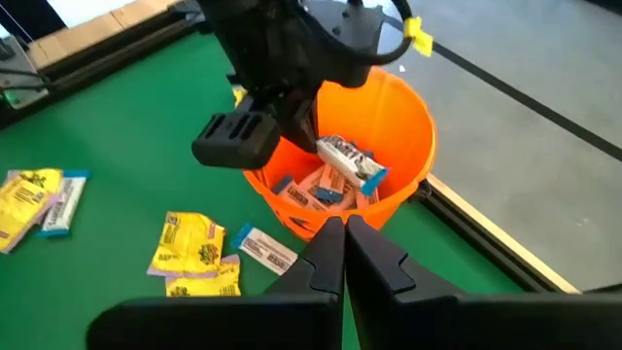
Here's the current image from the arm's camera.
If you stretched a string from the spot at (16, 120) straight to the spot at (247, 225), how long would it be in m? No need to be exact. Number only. 0.41
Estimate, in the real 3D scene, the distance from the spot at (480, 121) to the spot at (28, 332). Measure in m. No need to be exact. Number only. 1.71
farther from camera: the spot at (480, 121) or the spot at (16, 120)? spot at (480, 121)
